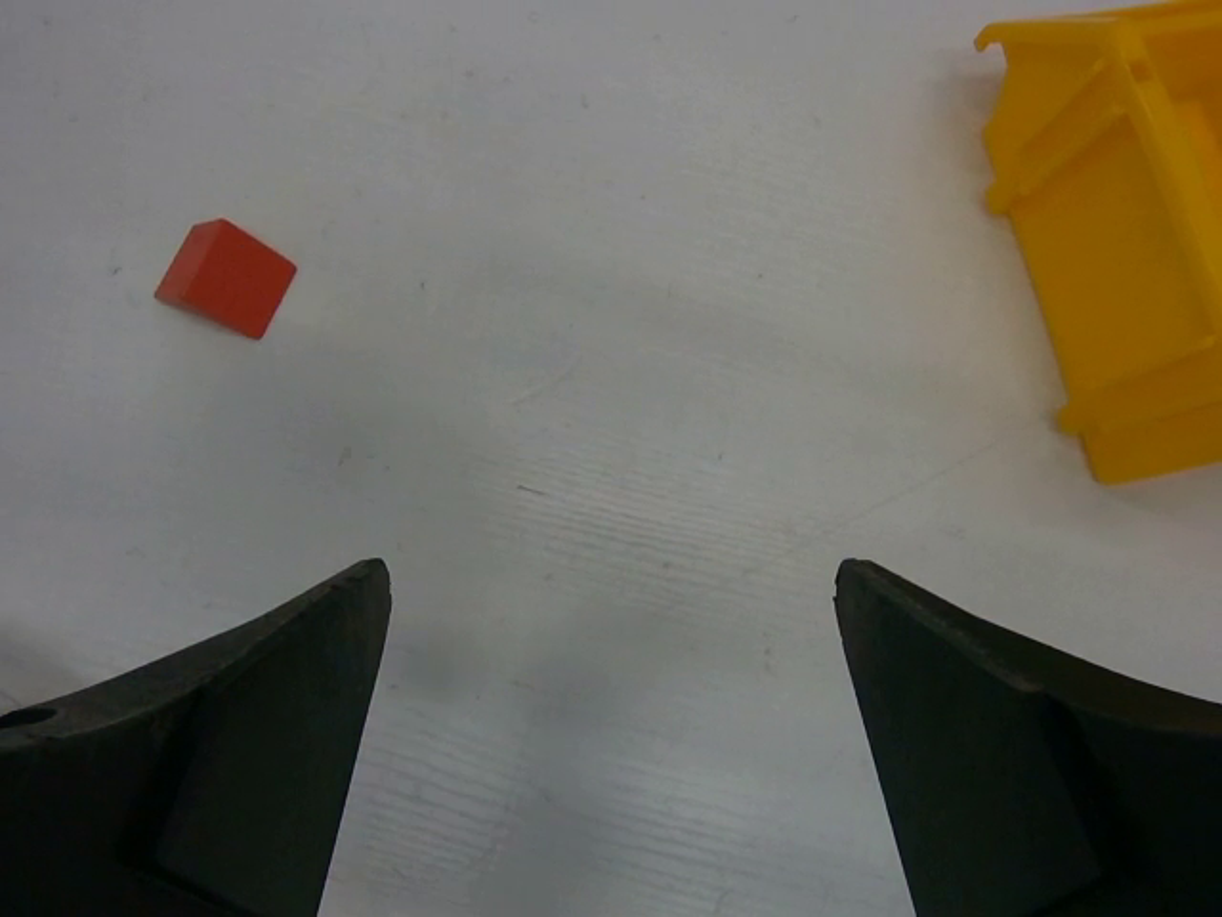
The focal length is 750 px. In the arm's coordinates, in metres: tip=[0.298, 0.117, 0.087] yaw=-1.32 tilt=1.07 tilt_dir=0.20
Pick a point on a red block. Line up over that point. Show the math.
Red block: pixel (226, 276)
Where the gripper would land: (597, 583)
Error right in the image ≈ -0.118 m
Error up in the image ≈ 0.094 m
Image right, in the arm's axes = (cos(yaw), sin(yaw)) = (cos(-1.32), sin(-1.32)) = (0.248, -0.969)
Image up, in the arm's axes = (-sin(yaw), cos(yaw)) = (0.969, 0.248)
Move = error right × image right + error up × image up = -0.118 × (0.248, -0.969) + 0.094 × (0.969, 0.248) = (0.062, 0.138) m
New position = tip + move = (0.298, 0.117) + (0.062, 0.138) = (0.360, 0.255) m
Length of the move = √(0.062² + 0.138²) = 0.151 m
Already lined up (within 0.02 m)? 0.151 ≥ 0.02, so no
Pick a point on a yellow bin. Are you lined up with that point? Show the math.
Yellow bin: pixel (1104, 128)
Where the gripper would land: (597, 583)
Error right in the image ≈ 0.147 m
Error up in the image ≈ 0.130 m
Image right, in the arm's axes = (cos(yaw), sin(yaw)) = (cos(-1.32), sin(-1.32)) = (0.248, -0.969)
Image up, in the arm's axes = (-sin(yaw), cos(yaw)) = (0.969, 0.248)
Move = error right × image right + error up × image up = 0.147 × (0.248, -0.969) + 0.130 × (0.969, 0.248) = (0.162, -0.110) m
New position = tip + move = (0.298, 0.117) + (0.162, -0.110) = (0.460, 0.007) m
Length of the move = √(0.162² + (-0.110)²) = 0.196 m
Lined up (within 0.02 m)? 0.196 ≥ 0.02, so no
